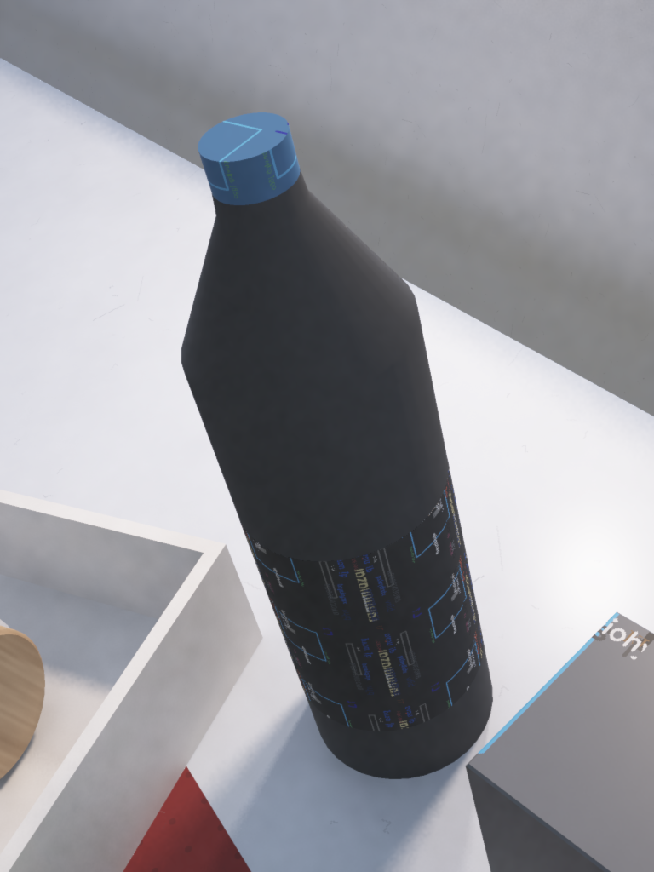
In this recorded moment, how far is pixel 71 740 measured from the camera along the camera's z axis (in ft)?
1.987

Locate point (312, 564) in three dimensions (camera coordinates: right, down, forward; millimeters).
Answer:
(-6, 49, 455)

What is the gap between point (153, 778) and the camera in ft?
1.835

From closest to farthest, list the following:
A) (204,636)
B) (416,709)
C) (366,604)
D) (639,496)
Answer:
(366,604)
(416,709)
(204,636)
(639,496)

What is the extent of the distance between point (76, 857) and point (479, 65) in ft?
1.768

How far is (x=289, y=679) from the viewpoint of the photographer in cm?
60.9

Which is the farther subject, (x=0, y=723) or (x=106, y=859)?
(x=0, y=723)

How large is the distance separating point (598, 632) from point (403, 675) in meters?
0.159

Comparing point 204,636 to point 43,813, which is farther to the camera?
point 204,636

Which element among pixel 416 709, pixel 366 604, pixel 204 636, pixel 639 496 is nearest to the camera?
pixel 366 604

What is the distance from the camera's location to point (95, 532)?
61.6cm

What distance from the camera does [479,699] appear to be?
1.805 feet

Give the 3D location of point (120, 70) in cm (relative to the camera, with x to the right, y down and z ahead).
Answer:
(-21.9, -38.8, 126.7)

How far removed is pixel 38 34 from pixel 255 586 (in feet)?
3.205

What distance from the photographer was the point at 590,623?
59.6 centimetres

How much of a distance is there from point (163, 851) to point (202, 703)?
7.1 centimetres

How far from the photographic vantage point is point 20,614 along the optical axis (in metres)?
0.677

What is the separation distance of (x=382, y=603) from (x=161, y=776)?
0.167m

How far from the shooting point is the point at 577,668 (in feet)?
1.147

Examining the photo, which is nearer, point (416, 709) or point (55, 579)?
point (416, 709)

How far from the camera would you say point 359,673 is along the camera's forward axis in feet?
1.639

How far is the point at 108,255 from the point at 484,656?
52.9 centimetres

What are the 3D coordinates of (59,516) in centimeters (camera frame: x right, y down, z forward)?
(-14.0, 4.2, 62.3)
